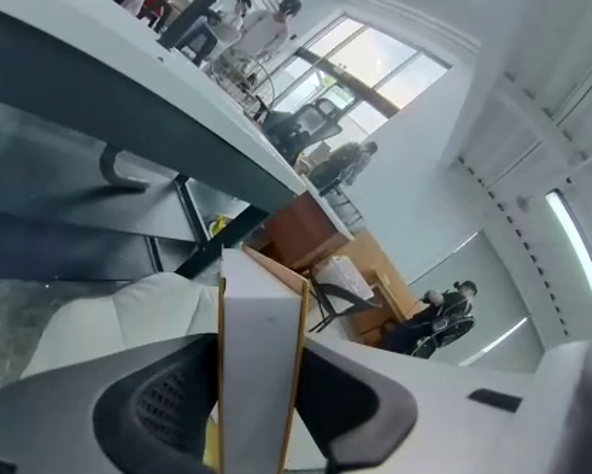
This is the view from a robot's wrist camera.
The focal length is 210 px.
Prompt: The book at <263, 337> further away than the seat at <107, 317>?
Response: No

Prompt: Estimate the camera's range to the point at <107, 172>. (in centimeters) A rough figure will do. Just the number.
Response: 37

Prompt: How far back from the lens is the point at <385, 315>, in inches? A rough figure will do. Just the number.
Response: 131

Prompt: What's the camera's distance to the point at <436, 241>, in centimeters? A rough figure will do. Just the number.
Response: 369

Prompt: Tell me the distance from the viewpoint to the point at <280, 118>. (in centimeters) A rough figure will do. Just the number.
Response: 216

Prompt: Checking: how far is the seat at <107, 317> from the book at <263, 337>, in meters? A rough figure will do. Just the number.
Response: 0.49

